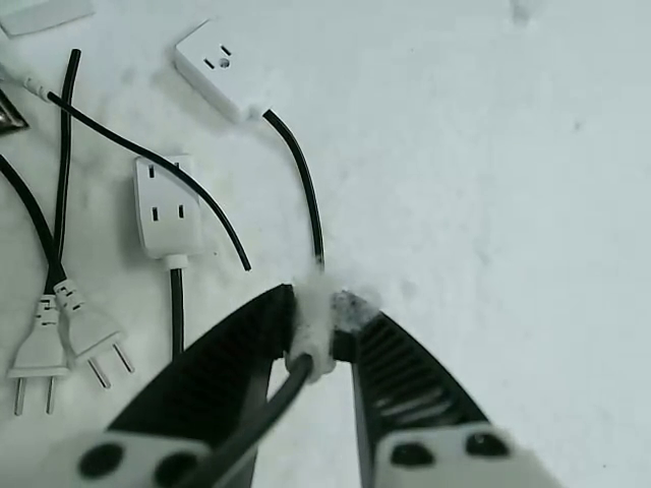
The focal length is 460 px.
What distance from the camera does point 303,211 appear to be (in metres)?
0.255

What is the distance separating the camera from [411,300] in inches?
9.93

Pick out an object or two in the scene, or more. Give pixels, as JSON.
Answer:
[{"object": "black cord", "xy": [308, 193]}]

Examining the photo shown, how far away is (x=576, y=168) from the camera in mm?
292

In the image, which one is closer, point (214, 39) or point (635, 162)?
point (214, 39)

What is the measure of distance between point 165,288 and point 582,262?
23.7cm

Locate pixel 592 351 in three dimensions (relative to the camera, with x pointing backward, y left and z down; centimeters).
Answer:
(-26.2, -15.4, 6.4)

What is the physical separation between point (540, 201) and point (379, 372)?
223 mm

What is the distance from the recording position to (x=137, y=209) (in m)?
0.221

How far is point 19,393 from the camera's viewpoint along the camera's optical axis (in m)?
0.209

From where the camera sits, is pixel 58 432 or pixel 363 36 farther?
pixel 363 36

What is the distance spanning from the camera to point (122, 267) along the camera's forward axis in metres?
0.232

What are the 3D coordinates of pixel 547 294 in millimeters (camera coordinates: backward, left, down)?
(-266, -131, 33)

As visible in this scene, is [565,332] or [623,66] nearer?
[565,332]

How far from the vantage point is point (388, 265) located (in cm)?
25.5

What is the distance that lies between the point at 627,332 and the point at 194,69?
0.284 m

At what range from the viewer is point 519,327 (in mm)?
258

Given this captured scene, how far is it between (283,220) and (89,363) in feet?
0.384
